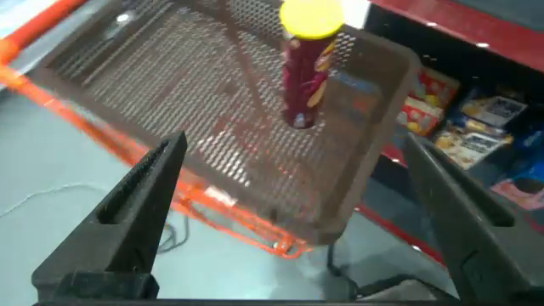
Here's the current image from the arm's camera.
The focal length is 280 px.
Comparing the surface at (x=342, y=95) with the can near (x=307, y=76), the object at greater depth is the surface at (x=342, y=95).
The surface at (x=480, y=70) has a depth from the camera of 73.4 cm.
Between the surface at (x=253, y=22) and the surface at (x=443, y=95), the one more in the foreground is the surface at (x=253, y=22).
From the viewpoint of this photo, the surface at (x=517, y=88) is 70.6 cm away.
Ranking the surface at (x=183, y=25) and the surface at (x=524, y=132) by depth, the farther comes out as the surface at (x=524, y=132).
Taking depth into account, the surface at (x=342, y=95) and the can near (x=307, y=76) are 16.1 cm apart.
